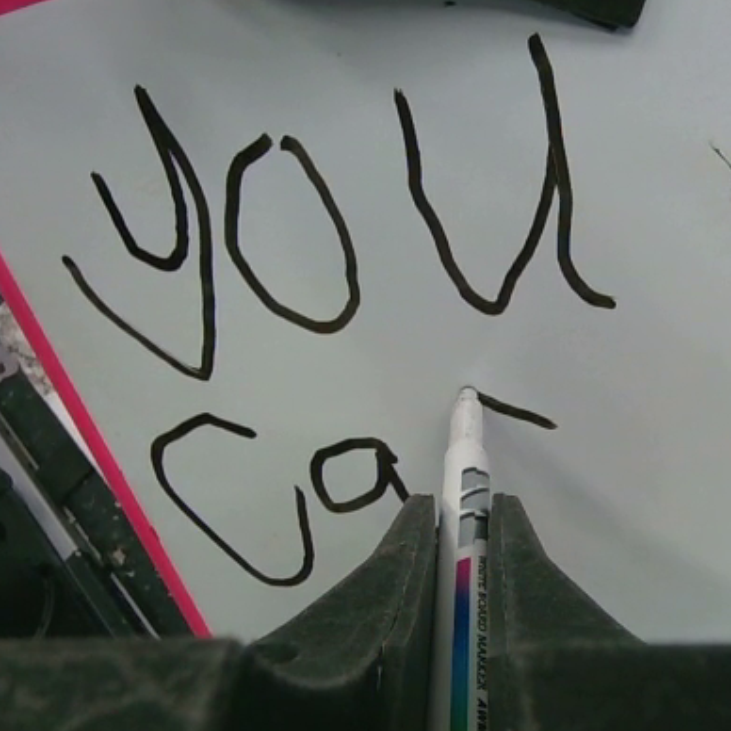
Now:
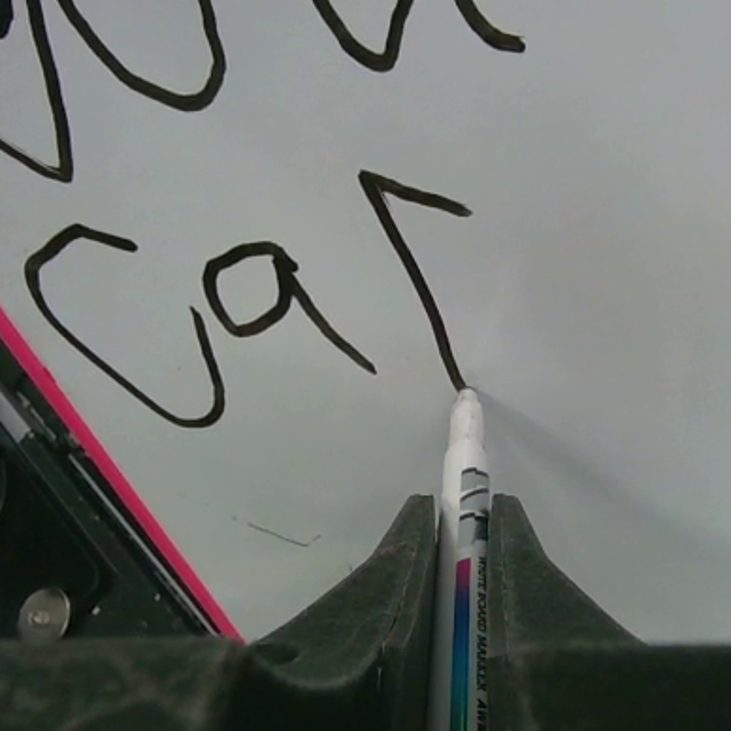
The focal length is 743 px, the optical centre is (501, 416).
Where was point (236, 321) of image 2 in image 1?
[334, 499]
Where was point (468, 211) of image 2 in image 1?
[553, 425]
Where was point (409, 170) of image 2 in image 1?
[505, 390]
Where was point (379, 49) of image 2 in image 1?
[492, 299]
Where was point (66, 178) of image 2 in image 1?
[205, 377]
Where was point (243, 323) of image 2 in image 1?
[341, 501]
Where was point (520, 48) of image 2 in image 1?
[612, 305]
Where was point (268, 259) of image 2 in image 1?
[372, 451]
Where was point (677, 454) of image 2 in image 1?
[723, 633]
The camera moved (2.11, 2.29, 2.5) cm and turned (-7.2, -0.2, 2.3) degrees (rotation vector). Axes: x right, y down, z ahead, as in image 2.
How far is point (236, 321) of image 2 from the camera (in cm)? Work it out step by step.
Match in image 1: (334, 499)
Lens distortion: small
Corrected for the turn = (334, 499) rotated by (7.2, 0.2, -2.3) degrees = (339, 412)
Disparity in x = 339 - 236 = 103 px
Pixels from centre = 339 - 501 = -162 px
Depth = (focal length × move right - pixels from centre × move ahead) / disparity = (743 × 2.11 - (-162) × 2.5) / 103 = (1567.73 - (-405)) / 103 = 1972.73 / 103 = 19.2 cm
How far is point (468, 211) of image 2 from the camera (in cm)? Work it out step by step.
Match in image 1: (553, 425)
Lens distortion: small
Corrected for the turn = (553, 425) rotated by (7.2, 0.2, -2.3) degrees = (554, 329)
Disparity in y = 329 - 211 = 118 px
Pixels from centre = 329 - 416 = -87 px
Depth = (focal length × move down - pixels from centre × move ahead) / disparity = (743 × 2.29 - (-87) × 2.5) / 118 = (1701.47 - (-217.5)) / 118 = 1918.97 / 118 = 16.3 cm
